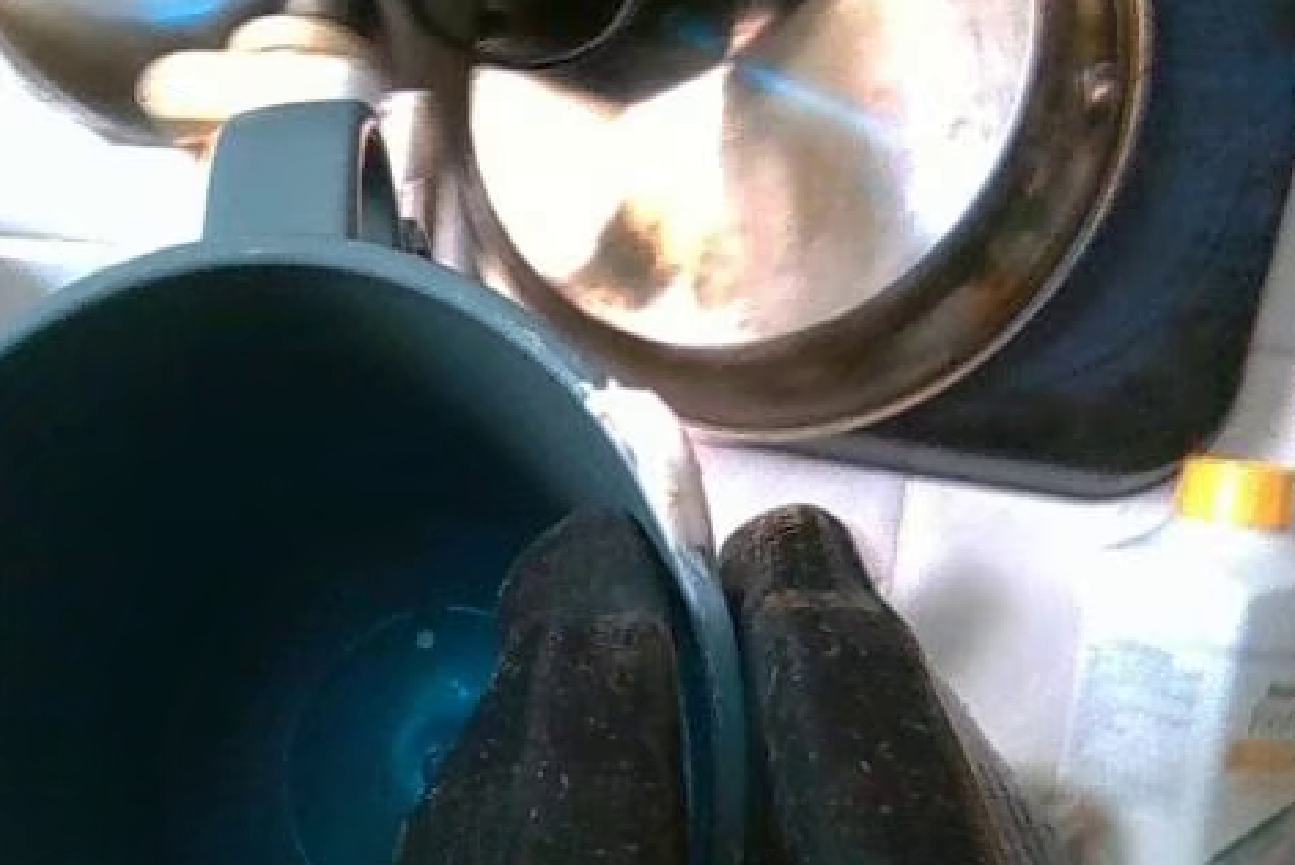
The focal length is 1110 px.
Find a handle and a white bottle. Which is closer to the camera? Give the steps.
Handle: at (300, 168), depth: about 11.1 cm
White bottle: at (1214, 649), depth: about 38.8 cm
Compare the depths: 11.1 < 38.8
Answer: handle
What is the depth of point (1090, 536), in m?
0.480
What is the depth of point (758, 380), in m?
0.427
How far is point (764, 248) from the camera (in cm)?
40.8
